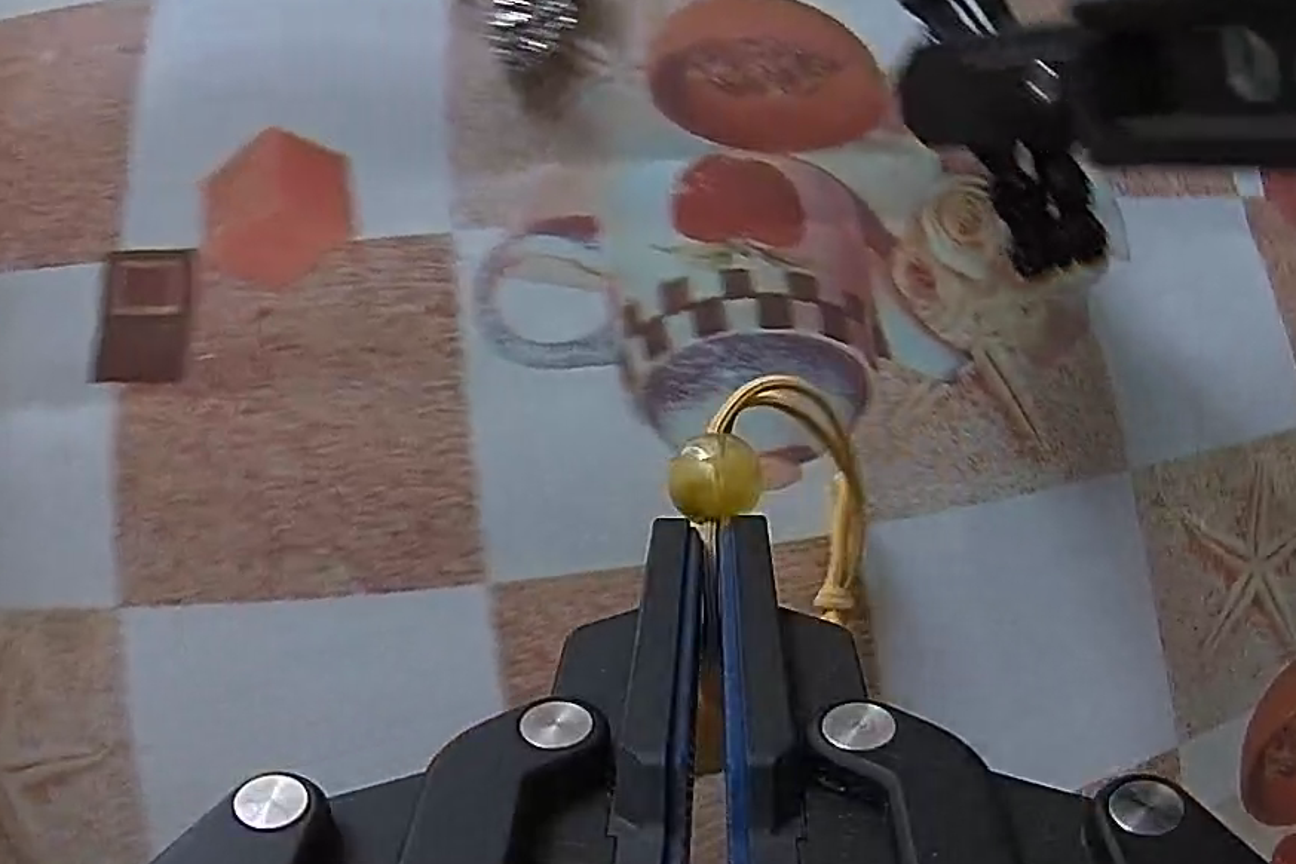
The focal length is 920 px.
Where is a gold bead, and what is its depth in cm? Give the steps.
Pixel: (714, 475)
Edge pixels: (668, 493), (758, 463)
Apparent span = √((758 - 668)² + (493 - 463)²) = 95 px
True span ≈ 1.4 cm
Distance = focal length × true span / apparent span = 920 × 1.4 / 95 = 13.6 cm
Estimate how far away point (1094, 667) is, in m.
0.164
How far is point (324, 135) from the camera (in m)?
0.164
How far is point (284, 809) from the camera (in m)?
0.063
